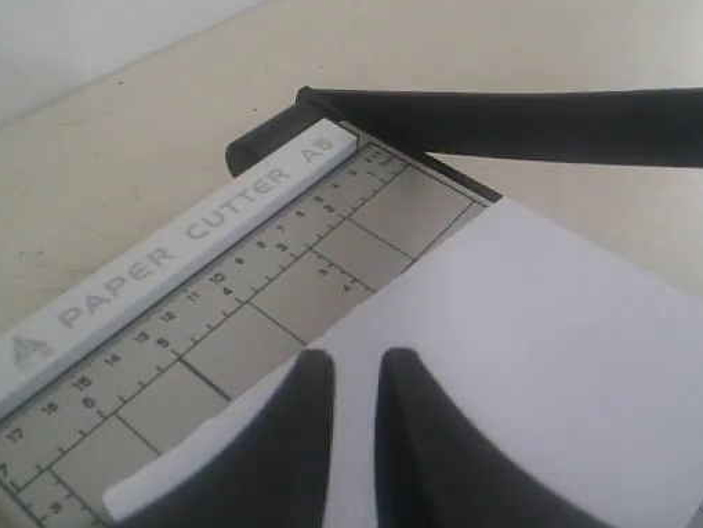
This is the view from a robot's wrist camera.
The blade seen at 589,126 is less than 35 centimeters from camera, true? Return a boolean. true
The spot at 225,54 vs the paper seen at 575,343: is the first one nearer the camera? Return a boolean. false
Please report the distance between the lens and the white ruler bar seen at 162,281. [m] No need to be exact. 0.21 meters from the camera.
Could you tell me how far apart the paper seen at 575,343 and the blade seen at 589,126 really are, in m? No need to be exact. 0.07 meters or so.
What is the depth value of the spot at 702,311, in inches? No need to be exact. Close to 9 inches.
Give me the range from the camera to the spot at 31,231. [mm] Roughly 275 millimeters from the viewpoint.
